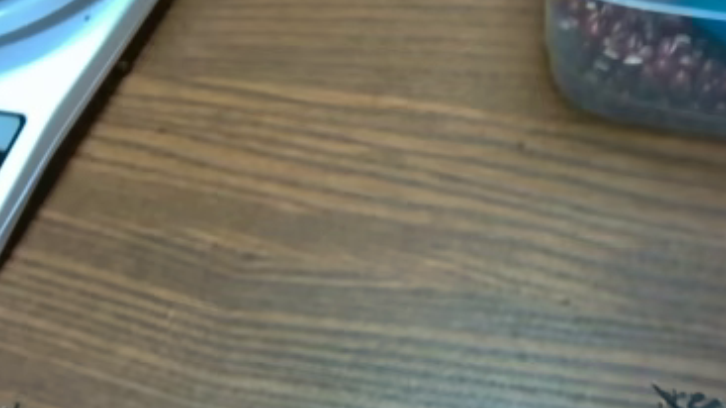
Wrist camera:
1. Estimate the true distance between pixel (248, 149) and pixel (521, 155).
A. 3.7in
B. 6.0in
A
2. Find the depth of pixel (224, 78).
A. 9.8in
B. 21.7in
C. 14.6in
A
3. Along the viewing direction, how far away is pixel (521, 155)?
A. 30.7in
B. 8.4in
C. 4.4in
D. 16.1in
B
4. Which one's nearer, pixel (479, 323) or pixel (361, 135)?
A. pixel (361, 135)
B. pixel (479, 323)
B
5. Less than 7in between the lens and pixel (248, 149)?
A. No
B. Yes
A
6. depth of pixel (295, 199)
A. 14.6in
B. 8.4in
B
